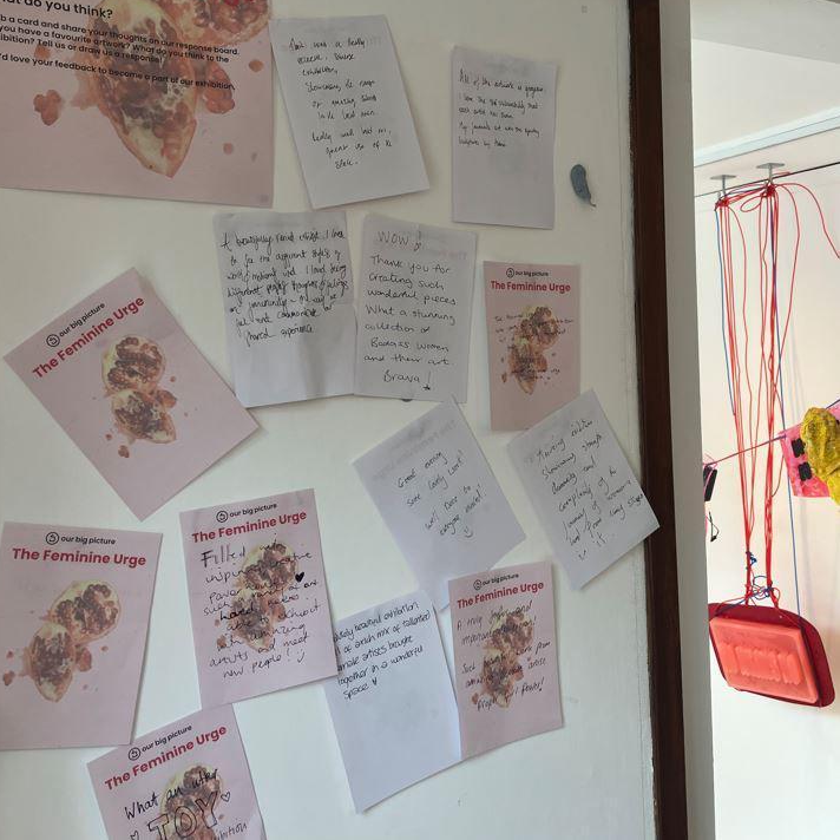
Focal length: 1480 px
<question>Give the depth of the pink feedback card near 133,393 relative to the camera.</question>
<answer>Approx. 103.8 cm</answer>
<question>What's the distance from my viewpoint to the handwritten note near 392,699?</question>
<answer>Approx. 111.4 cm</answer>
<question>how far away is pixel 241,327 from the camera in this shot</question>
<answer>Approx. 107.3 cm</answer>
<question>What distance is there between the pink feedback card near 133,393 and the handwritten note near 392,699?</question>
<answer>Approx. 30.4 cm</answer>
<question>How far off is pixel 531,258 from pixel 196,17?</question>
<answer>Approx. 33.2 cm</answer>
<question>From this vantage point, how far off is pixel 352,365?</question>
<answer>Approx. 111.6 cm</answer>
